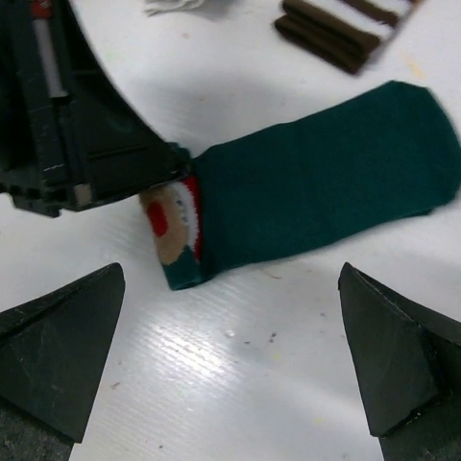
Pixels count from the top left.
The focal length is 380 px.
[request] Should the end effector go left or right so it's aligned with the teal sock at (x=283, y=191)?
[reply] Easy: right.
[request] Camera view: the striped sock at (x=343, y=31) left or right of the gripper?
[reply] The striped sock at (x=343, y=31)? right.
[request] How deep is the teal sock at (x=283, y=191) relative to the fingertips, in the gripper's pointing direction?
[reply] 0.090 m from the fingertips.
[request] how much further forward from the fingertips to the striped sock at (x=343, y=31)
[reply] 0.170 m.
